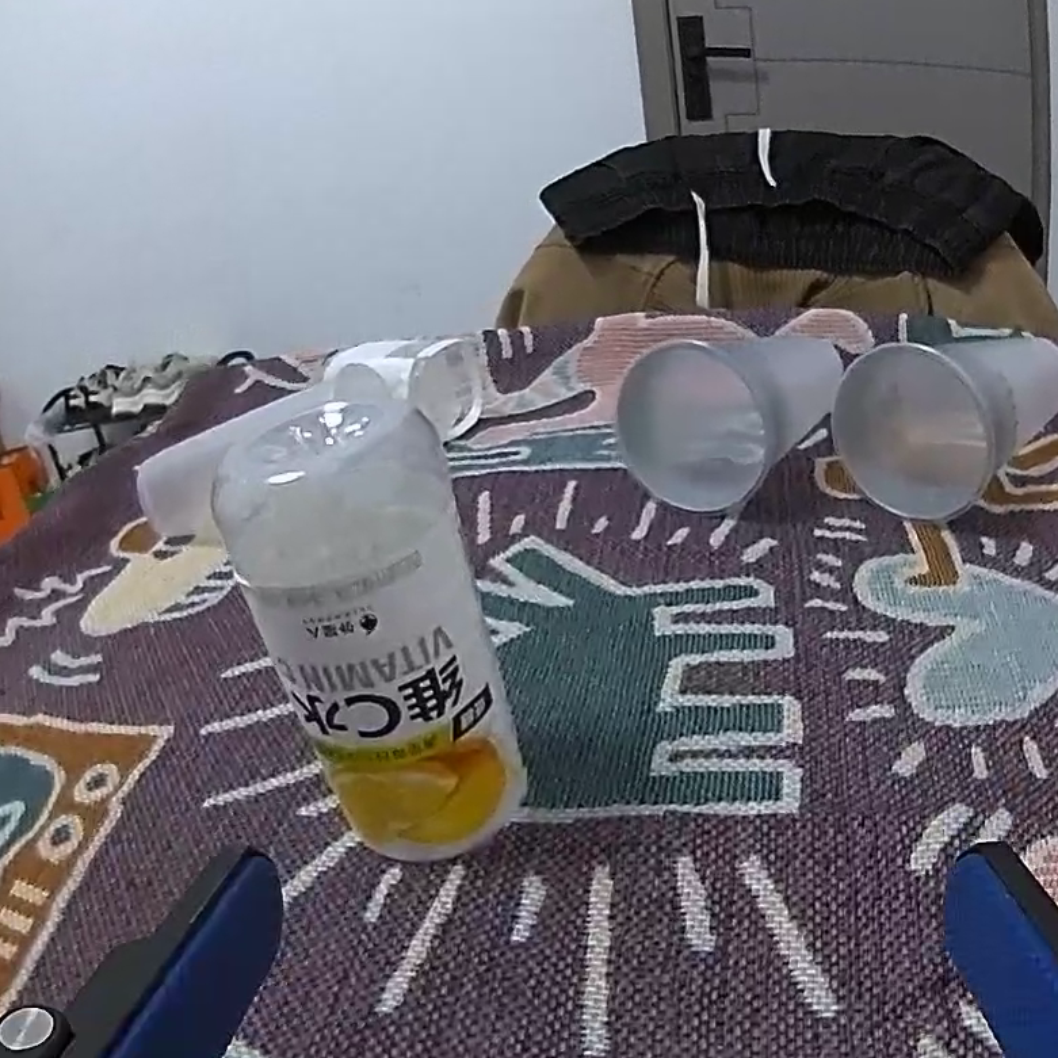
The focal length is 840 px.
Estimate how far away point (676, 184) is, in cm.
74.7
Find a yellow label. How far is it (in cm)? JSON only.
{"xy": [381, 636], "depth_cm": 19.8}
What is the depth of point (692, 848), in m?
0.239
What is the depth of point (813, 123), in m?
1.486
